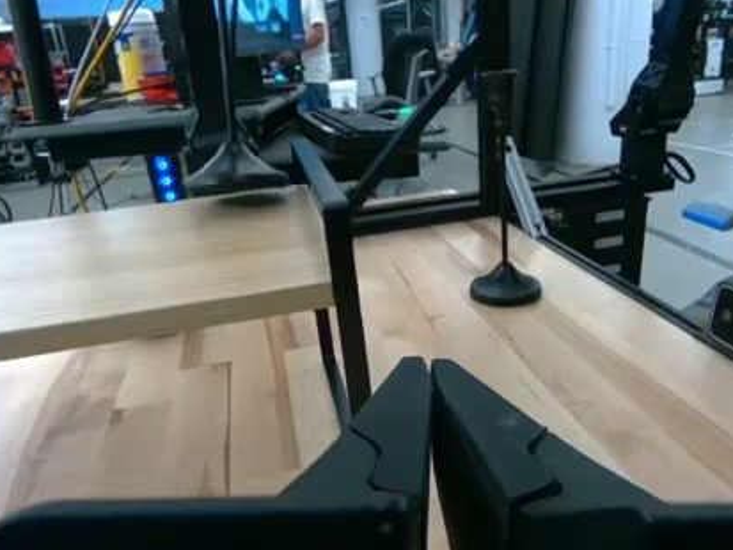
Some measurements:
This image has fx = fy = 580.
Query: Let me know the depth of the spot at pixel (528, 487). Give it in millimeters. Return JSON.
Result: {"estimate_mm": 61}
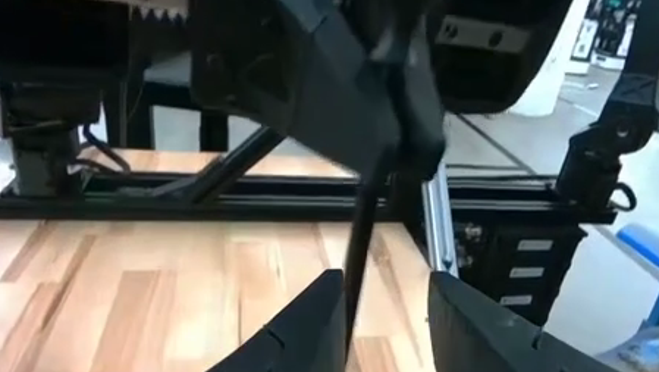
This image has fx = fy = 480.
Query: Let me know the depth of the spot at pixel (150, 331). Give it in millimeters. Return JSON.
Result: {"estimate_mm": 327}
